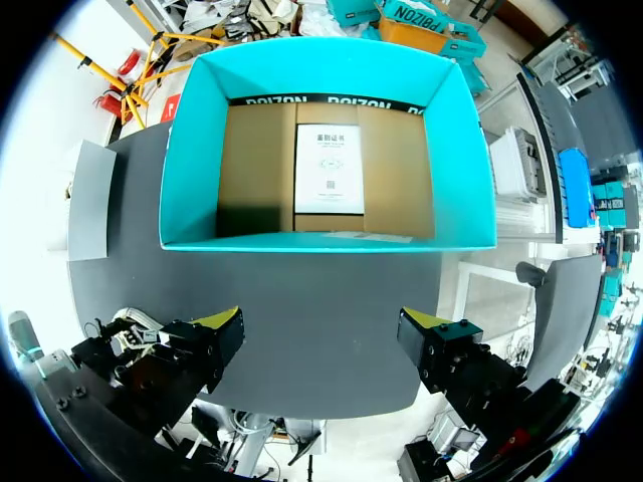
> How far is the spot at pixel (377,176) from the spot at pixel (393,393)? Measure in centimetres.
Roughly 45.4 cm.
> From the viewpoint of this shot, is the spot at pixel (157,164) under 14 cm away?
no
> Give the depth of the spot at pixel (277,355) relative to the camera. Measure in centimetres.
Looks like 35.1 cm.
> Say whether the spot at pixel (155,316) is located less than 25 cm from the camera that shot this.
no
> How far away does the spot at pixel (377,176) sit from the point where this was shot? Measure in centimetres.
Close to 34.8 cm.
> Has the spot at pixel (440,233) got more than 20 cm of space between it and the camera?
yes
